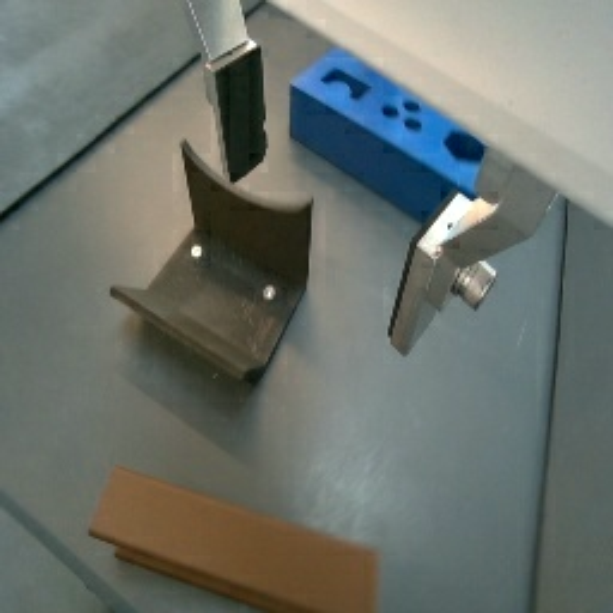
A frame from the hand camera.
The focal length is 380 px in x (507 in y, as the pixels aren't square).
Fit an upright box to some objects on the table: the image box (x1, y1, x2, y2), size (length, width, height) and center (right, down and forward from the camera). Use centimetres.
- black curved bracket: [110, 141, 311, 381]; [11.9, 10.5, 6.3]; [-7.2, -1.8, 29.7] cm

